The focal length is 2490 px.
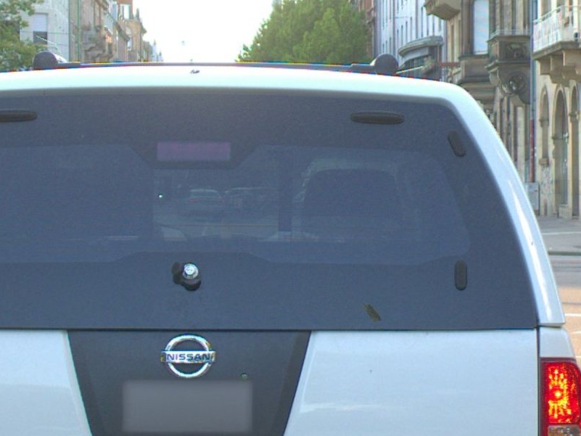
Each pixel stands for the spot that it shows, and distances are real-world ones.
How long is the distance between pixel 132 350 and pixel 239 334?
23 cm

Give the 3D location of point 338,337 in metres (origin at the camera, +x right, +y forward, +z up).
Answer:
(0.10, 5.31, -0.25)

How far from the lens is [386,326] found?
5330 millimetres

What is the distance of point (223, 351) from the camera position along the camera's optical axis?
5.30 meters

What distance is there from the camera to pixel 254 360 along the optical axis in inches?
207

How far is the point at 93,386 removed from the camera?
5278 millimetres

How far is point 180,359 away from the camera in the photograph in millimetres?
5251

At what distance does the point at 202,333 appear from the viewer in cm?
530

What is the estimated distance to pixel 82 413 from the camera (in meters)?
5.28

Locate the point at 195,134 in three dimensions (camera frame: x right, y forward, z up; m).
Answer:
(-0.21, 5.45, 0.18)

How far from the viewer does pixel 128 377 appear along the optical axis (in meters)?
5.26

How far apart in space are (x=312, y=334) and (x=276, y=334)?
8 cm

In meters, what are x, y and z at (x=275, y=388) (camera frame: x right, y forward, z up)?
(-0.03, 5.24, -0.36)

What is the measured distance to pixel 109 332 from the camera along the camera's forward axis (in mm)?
5301

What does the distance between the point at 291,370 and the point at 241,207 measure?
1.12 meters
